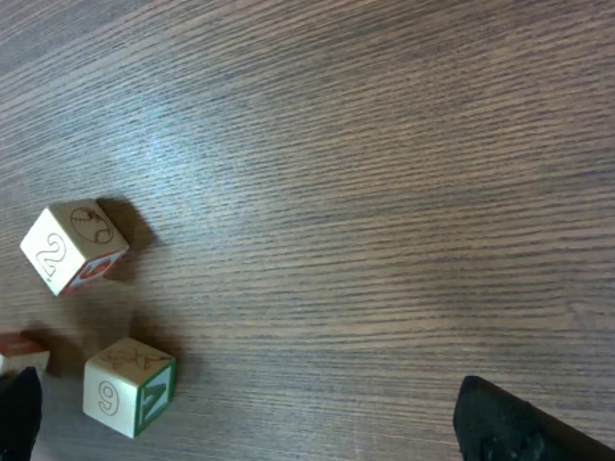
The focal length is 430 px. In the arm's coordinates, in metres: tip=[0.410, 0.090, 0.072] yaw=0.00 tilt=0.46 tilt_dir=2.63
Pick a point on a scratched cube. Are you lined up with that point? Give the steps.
Scratched cube: at (129, 372)
Where the gripper would land: (332, 288)
Gap right in the image ≈ -0.084 m
Gap up in the image ≈ -0.044 m
Image right, in the arm's axes = (cos(yaw), sin(yaw)) = (cos(0.00), sin(0.00)) = (1.000, 0.000)
Image up, in the arm's axes = (-sin(yaw), cos(yaw)) = (0.000, 1.000)
Move = gap right · image right + gap up · image up = -0.084 · (1.000, 0.000) + (-0.044) · (0.000, 1.000) = (-0.084, -0.044) m
Goal = tip + move = (0.410, 0.090) + (-0.084, -0.044) = (0.326, 0.046) m
Distance to move = √((-0.084)² + (-0.044)²) = 0.095 m
Lined up (within 0.02 m)? 0.095 ≥ 0.02, so no
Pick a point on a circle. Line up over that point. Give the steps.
Circle: at (90, 226)
Where the gripper would land: (332, 288)
Gap right in the image ≈ -0.107 m
Gap up in the image ≈ 0.019 m
Image right, in the arm's axes = (cos(yaw), sin(yaw)) = (cos(0.00), sin(0.00)) = (1.000, 0.000)
Image up, in the arm's axes = (-sin(yaw), cos(yaw)) = (0.000, 1.000)
Move = gap right · image right + gap up · image up = -0.107 · (1.000, 0.000) + 0.019 · (0.000, 1.000) = (-0.107, 0.019) m
Goal = tip + move = (0.410, 0.090) + (-0.107, 0.019) = (0.303, 0.109) m
Distance to move = √((-0.107)² + 0.019²) = 0.109 m
Lined up to begin with (within 0.02 m)? 0.109 ≥ 0.02, so no
